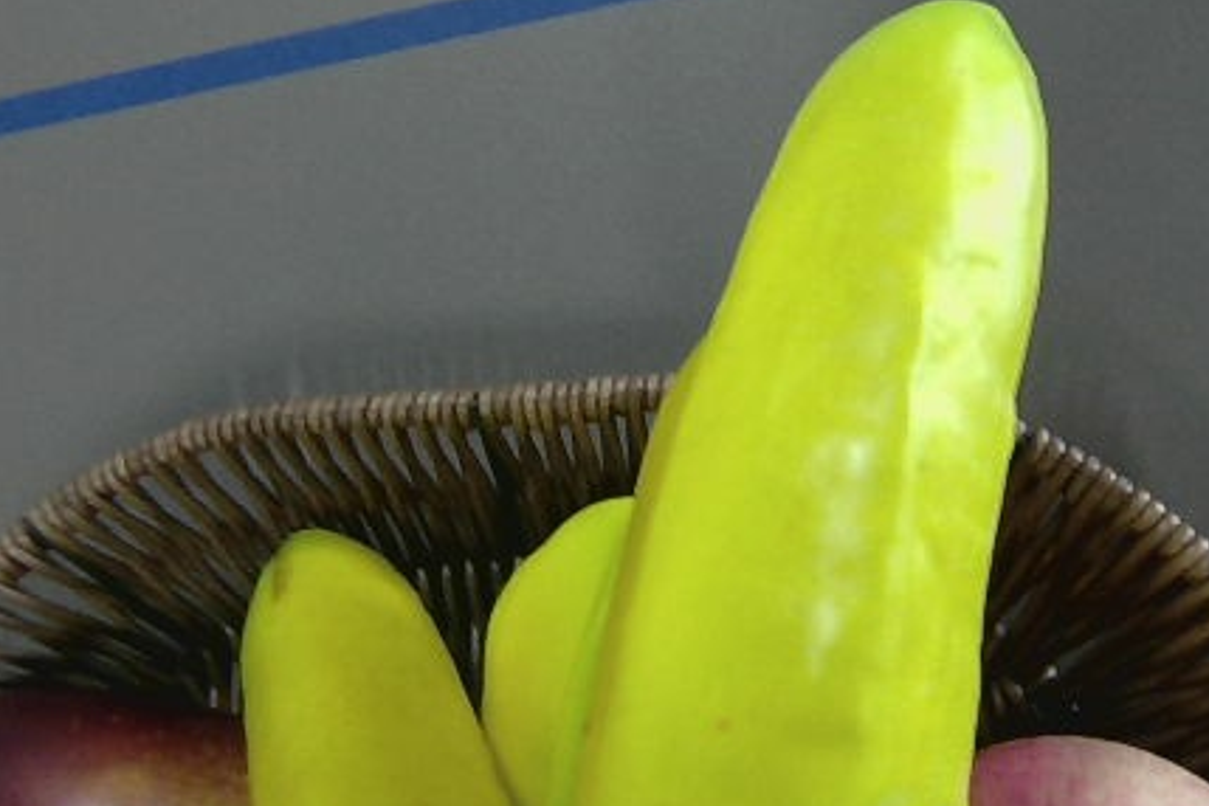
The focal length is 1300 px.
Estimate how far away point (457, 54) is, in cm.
32.3
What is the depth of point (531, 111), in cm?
31.7
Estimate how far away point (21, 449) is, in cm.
33.1
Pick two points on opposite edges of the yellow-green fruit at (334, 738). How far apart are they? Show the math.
Physical size ≈ 4.4 cm
Endpoints: (249, 746), (476, 725)
Size in the image = √((476 − 249)² + (746 − 725)²) = 228 px
